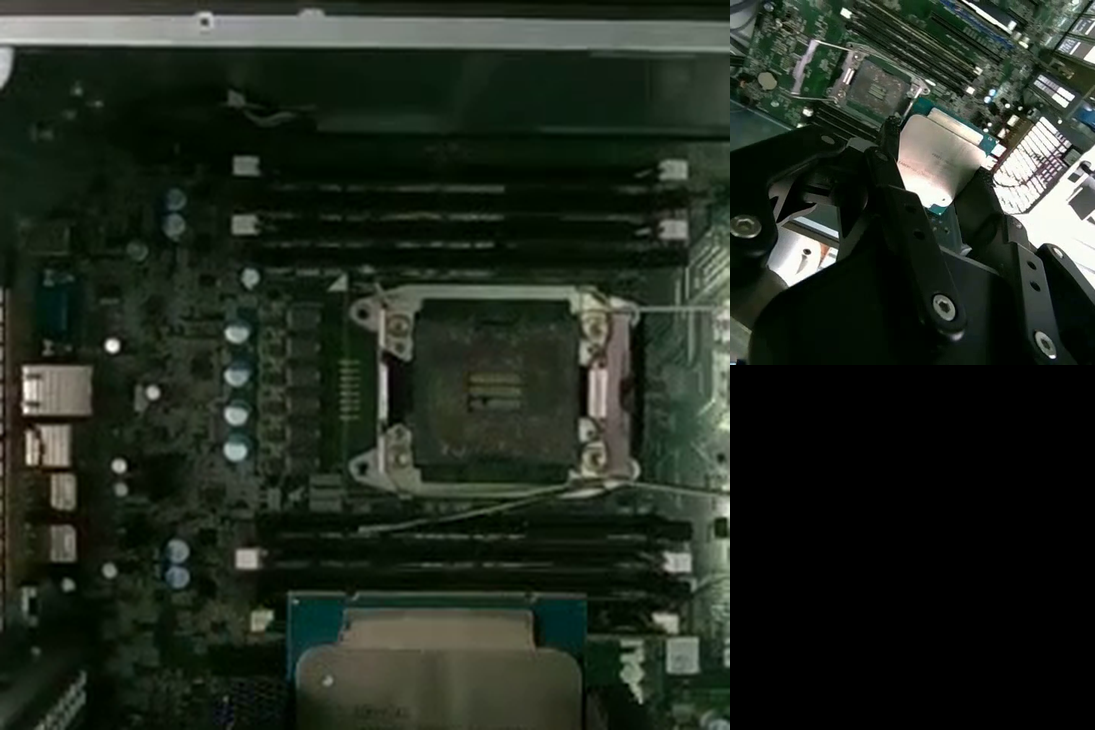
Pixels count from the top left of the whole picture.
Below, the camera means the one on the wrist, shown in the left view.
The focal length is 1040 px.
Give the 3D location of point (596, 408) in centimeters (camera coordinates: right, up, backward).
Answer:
(8.2, -1.5, -36.4)

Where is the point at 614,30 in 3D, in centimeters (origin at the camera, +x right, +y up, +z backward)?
(5.4, 7.2, -21.8)

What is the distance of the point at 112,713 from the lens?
0.375 meters

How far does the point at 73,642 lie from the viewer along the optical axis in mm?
365

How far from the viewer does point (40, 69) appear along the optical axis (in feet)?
0.768

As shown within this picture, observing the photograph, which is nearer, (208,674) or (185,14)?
(185,14)

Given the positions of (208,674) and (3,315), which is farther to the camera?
(208,674)

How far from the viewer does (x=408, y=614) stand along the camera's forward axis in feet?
0.528

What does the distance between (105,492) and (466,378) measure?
0.134 meters

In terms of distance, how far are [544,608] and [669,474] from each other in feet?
0.724

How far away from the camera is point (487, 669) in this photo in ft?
0.501

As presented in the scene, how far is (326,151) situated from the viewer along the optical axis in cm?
36.6

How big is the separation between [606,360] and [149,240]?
0.168 meters

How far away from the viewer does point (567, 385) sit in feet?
1.203

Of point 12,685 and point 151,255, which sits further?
point 151,255

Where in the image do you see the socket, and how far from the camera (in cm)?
[489, 390], 36.8 cm

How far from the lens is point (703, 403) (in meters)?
0.370

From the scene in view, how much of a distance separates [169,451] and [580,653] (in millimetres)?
236
